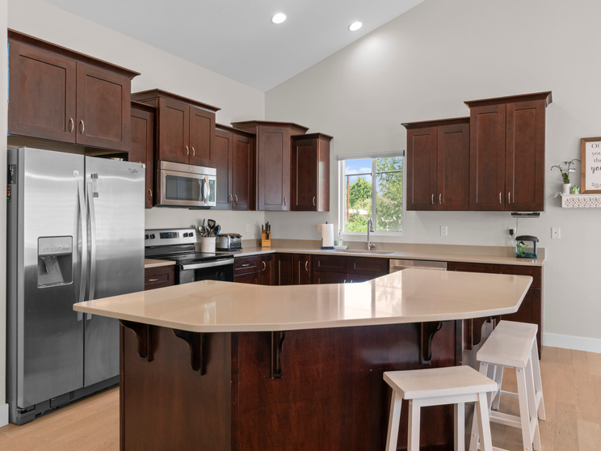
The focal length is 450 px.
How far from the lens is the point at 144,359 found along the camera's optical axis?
215cm

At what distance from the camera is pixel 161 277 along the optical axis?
155 inches

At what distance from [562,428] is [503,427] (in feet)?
1.13

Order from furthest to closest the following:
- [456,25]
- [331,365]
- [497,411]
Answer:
[456,25] > [497,411] > [331,365]

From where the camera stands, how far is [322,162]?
5.63 metres

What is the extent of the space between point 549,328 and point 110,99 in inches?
180

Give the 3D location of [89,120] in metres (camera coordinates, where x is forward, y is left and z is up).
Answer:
(3.40, 1.56, 0.78)

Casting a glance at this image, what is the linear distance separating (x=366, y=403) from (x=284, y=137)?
13.2 feet

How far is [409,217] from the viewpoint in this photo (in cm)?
526

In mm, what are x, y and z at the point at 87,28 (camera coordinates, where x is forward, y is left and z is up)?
(4026, 1867, 1731)

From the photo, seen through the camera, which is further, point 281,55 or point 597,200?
point 281,55

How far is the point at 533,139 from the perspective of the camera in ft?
13.5

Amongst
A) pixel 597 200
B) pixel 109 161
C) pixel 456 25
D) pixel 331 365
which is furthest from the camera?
pixel 456 25

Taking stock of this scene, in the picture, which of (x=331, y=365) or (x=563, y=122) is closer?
(x=331, y=365)

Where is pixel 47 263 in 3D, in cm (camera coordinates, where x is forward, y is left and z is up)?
(292, 160, -24)

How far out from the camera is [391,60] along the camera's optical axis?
5.32 metres

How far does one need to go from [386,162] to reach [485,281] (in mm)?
2955

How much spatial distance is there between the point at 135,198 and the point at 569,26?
4.35 m

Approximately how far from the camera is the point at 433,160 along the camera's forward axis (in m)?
4.75

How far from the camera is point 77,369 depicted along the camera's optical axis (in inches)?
121

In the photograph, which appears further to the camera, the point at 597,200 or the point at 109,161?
the point at 597,200

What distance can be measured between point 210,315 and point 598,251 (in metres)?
4.06

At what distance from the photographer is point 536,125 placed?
13.5ft
